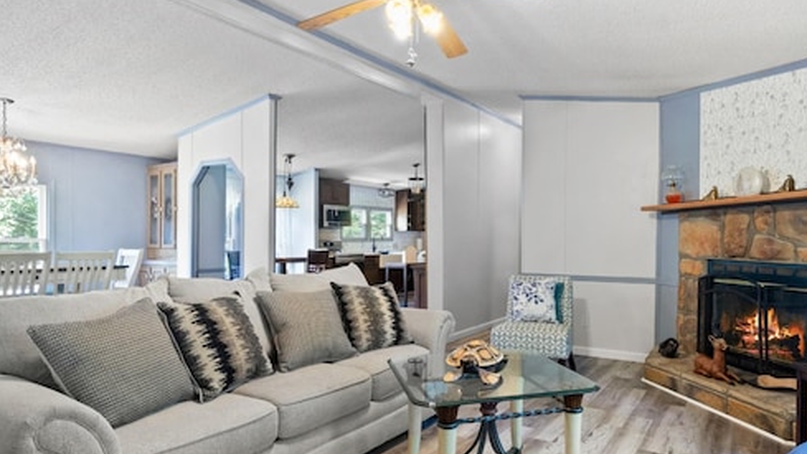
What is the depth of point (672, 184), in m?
4.746
